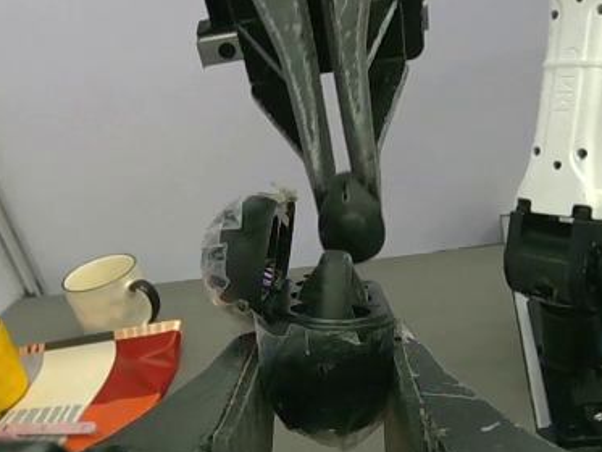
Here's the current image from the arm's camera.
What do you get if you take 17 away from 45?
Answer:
28
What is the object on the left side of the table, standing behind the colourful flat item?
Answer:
A cream mug with a dark handle
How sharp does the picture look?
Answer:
It is a bit soft and low in detail, but the main shapes are clear.
Who's farther from the camera here, the point at <325, 370> or the point at <351, 215>? Answer in a sentence.
Answer:
I'd go with the point at <351, 215>.
What distance is the point at <188, 360> from the camera at? [centimeters] A rough figure will do. Answer in a sentence.
Answer:
It's 69 cm away.
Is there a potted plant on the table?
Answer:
No, there isn't.
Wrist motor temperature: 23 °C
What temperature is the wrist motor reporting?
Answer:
23 °C
